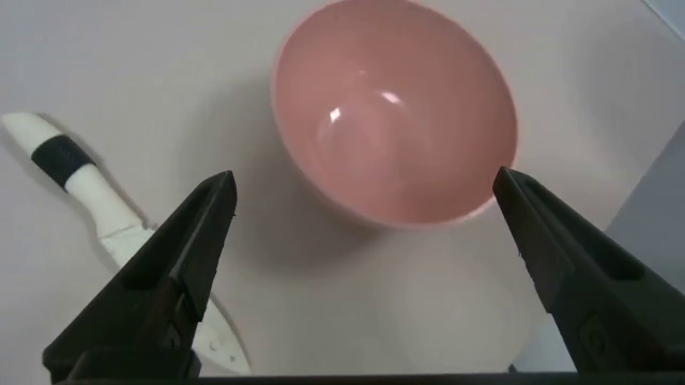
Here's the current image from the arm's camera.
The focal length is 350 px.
Nearer to camera: the bowl located at 396,118, or the spot at 294,101?
=> the spot at 294,101
The spot at 483,293 or the spot at 26,233, which one's closer?
=> the spot at 26,233
Point to the white utensil.
=> 96,198
depth of the spot at 558,41
=> approx. 385 millimetres
